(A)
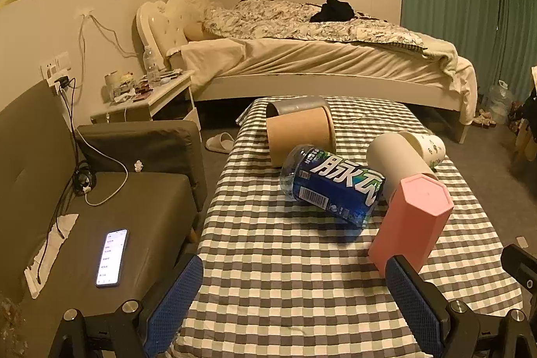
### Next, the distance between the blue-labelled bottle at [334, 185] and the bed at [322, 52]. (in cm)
118 cm.

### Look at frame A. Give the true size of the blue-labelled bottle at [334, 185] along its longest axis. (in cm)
11 cm.

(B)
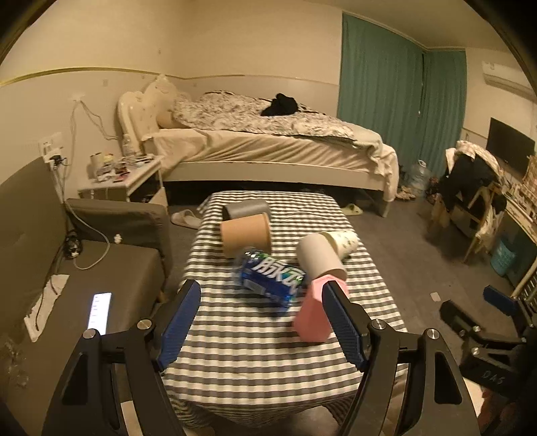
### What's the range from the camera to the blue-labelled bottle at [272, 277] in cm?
30 cm.

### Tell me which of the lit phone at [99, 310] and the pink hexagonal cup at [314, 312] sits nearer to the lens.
The pink hexagonal cup.

